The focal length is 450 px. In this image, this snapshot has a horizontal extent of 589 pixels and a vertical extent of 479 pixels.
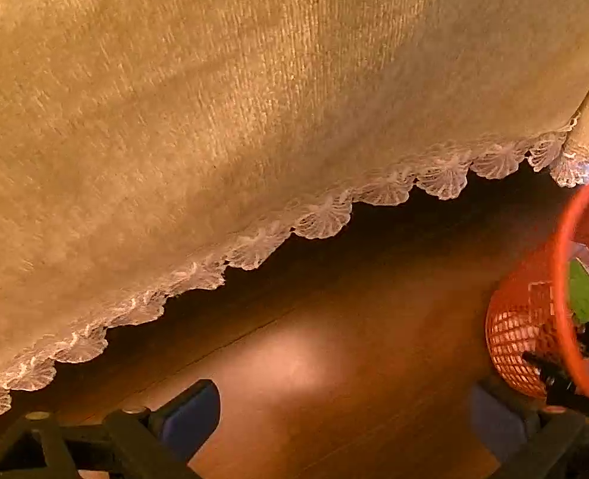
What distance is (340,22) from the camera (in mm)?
151

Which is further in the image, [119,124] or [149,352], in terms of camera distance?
[149,352]

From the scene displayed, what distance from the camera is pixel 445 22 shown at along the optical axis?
17.0cm

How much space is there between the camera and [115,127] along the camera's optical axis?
5.94 inches

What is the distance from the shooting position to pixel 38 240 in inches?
7.18

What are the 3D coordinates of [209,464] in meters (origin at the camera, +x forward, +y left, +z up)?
(0.401, 0.091, -0.222)

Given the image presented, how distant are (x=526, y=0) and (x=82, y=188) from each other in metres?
0.22

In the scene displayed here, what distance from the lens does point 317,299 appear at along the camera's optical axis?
1.468ft

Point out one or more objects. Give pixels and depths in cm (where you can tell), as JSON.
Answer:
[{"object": "green label", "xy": [586, 292], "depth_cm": 32.5}, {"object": "beige sofa cover", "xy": [268, 65], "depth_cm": 15.8}, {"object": "wooden floor", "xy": [334, 364], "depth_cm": 42.8}, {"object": "white lace hem", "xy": [250, 244]}]

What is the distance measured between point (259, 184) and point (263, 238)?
7.6 cm

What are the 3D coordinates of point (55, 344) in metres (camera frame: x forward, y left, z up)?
(0.269, 0.167, -0.067)

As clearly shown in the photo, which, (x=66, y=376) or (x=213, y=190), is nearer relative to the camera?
(x=213, y=190)

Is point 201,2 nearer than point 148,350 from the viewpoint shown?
Yes

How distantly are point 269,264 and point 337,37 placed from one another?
0.32 metres

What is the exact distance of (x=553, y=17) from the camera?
0.19m

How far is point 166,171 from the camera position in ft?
0.61

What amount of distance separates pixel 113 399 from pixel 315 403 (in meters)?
0.21

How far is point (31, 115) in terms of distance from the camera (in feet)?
0.41
